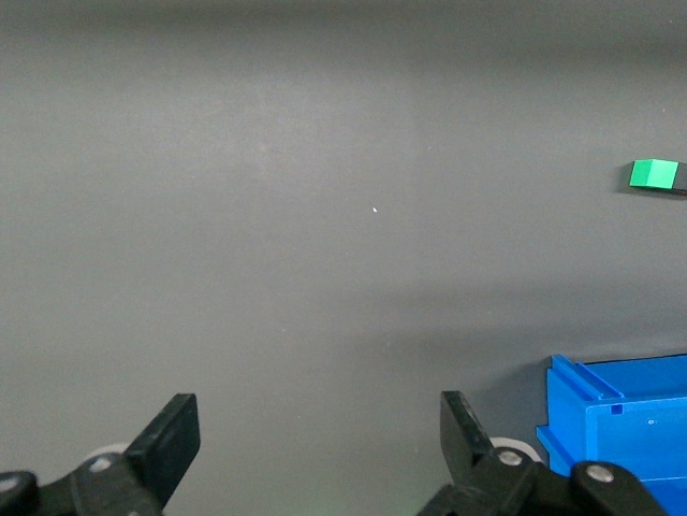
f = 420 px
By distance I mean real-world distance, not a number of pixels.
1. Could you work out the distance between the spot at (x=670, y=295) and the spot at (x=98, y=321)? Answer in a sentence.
Measured in 3D, the distance from the spot at (x=670, y=295) to the spot at (x=98, y=321) is 0.86 meters.
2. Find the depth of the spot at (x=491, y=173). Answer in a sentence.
The camera sees the spot at (x=491, y=173) at a depth of 0.59 meters.
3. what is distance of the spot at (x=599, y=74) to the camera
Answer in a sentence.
Relative to the camera, the spot at (x=599, y=74) sits at a depth of 0.56 meters.
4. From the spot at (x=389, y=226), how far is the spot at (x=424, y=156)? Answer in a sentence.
The distance of the spot at (x=389, y=226) from the spot at (x=424, y=156) is about 0.11 meters.
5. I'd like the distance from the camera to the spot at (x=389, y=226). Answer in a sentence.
The distance between the lens and the spot at (x=389, y=226) is 0.60 meters.
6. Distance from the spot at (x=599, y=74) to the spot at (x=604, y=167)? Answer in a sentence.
Measured in 3D, the distance from the spot at (x=604, y=167) to the spot at (x=599, y=74) is 0.12 meters.
